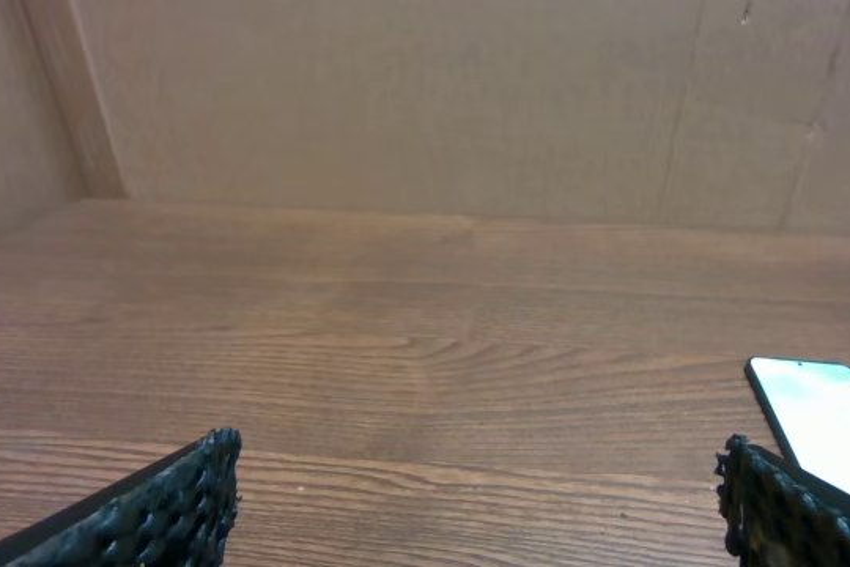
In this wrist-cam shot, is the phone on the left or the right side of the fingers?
right
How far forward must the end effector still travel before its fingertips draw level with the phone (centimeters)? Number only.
16.8
